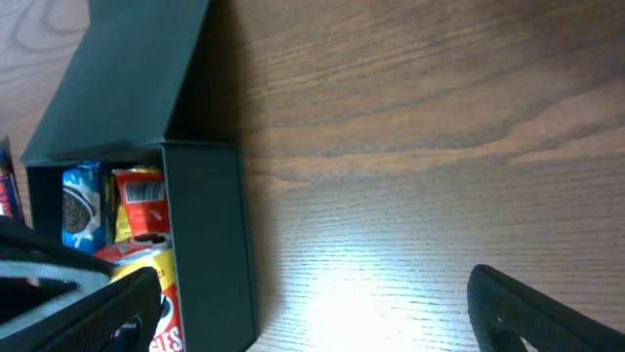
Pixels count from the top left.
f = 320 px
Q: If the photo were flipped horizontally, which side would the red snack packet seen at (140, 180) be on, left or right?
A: right
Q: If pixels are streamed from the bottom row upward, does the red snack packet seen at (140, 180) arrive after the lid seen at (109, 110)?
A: no
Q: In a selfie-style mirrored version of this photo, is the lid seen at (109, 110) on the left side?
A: no
